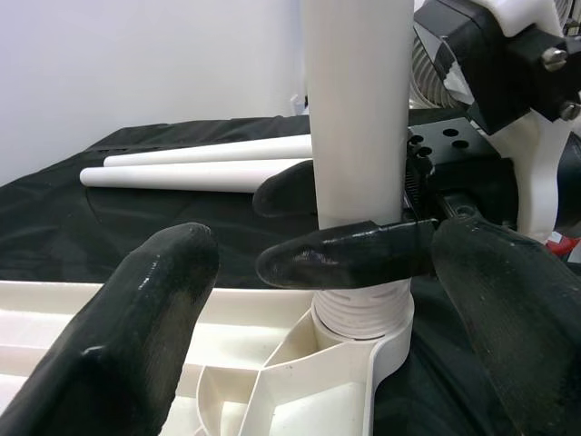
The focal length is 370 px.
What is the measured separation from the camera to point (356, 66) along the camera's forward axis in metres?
0.119

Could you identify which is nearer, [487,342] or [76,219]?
[487,342]

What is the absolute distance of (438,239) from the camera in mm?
96

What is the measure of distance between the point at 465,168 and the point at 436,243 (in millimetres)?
57

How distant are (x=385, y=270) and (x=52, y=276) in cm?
31.7

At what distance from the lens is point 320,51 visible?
0.399 ft

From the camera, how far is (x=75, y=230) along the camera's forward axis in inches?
15.55

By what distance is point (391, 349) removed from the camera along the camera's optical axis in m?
0.191

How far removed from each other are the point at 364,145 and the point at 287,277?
0.059 metres

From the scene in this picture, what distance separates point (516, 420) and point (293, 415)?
0.138 metres

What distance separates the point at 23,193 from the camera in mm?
508

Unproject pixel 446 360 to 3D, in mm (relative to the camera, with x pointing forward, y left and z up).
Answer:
(205, -84, -76)

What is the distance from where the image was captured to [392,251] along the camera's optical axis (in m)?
0.139

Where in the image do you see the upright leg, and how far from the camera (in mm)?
(356, 136), 131 mm

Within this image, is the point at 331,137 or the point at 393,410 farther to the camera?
the point at 393,410

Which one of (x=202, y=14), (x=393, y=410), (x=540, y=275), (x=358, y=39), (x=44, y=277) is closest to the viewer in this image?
(x=540, y=275)

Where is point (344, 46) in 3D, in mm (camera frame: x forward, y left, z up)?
(117, -16, 58)

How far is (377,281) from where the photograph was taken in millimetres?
145
